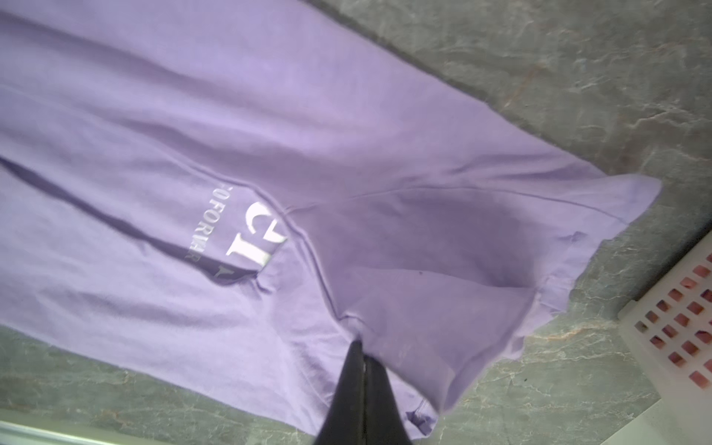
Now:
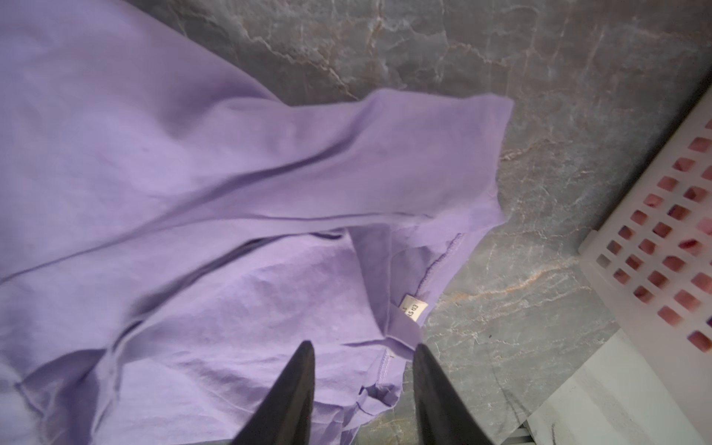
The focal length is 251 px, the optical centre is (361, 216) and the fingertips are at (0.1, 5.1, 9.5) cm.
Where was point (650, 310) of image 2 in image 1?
[683, 373]
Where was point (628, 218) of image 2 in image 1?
[666, 294]
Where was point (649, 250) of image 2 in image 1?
[683, 323]
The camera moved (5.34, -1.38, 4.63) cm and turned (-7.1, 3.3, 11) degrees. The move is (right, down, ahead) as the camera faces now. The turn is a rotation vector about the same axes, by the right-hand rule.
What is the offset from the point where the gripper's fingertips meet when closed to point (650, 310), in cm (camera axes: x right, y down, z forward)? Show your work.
Same point in image 1: (683, 373)
Lens distortion: small, but non-square pixels can throw off triangulation
Depth ≈ 13.3 cm
Right of the camera ≈ 15.4 cm
Down from the camera ≈ 4.7 cm
From the fingertips = (right, down, depth) − fingertips = (15.4, 4.7, 13.3) − (0.1, 5.1, 9.5) = (15.3, -0.4, 3.8) cm
Between the fingers? no
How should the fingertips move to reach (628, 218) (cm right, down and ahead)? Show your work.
Same point in image 1: (666, 294)
Lens distortion: small, but non-square pixels can throw off triangulation
Depth ≈ 15.3 cm
Right of the camera = (x − centre x) × depth ÷ focal length = (628 − 361) × 15.3 ÷ 251 = 16.3 cm
Down from the camera = (y − centre y) × depth ÷ focal length = (218 − 216) × 15.3 ÷ 251 = 0.1 cm
From the fingertips = (right, down, depth) − fingertips = (16.3, 0.1, 15.3) − (0.1, 5.1, 9.5) = (16.2, -5.0, 5.8) cm
Between the fingers? no
